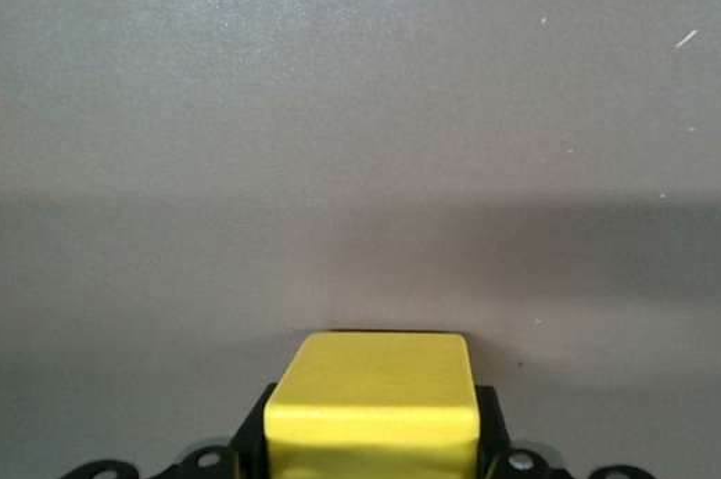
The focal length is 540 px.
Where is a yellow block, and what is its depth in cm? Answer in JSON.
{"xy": [375, 425], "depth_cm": 12.6}
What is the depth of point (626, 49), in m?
0.150
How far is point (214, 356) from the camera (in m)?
0.179
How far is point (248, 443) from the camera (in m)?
0.125
